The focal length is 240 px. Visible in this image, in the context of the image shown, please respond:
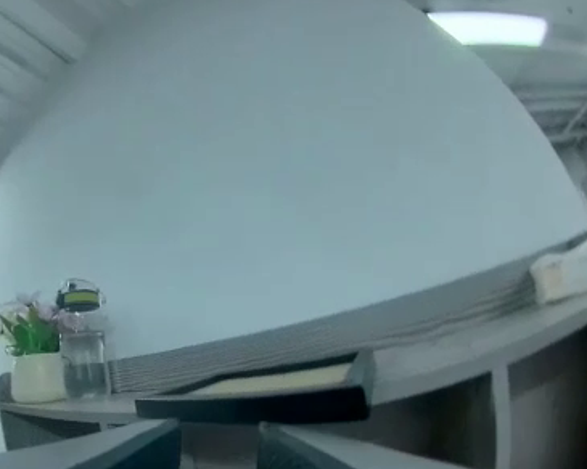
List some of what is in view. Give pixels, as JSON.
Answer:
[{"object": "shelf", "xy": [460, 323]}]

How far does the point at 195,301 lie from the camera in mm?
297

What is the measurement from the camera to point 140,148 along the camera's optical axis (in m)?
0.429

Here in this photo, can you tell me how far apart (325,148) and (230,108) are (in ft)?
0.619

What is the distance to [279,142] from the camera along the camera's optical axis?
1.204 feet

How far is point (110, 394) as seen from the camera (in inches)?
8.60

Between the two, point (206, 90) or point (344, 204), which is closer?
point (344, 204)

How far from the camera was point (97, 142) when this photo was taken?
481 millimetres

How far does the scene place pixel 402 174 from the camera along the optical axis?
1.054 ft

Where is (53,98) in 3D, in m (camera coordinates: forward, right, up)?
(0.705, -0.941, 0.676)

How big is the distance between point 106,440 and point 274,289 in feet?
0.804

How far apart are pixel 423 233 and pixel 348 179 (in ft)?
0.367

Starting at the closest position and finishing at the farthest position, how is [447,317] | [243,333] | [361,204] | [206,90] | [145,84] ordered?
[447,317]
[243,333]
[361,204]
[206,90]
[145,84]

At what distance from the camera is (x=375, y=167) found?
0.329 m

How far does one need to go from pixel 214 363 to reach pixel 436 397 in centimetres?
25.3

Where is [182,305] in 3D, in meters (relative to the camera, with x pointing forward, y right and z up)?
(0.298, -0.150, -0.095)

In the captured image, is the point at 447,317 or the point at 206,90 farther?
the point at 206,90

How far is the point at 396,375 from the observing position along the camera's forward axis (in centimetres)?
14.2
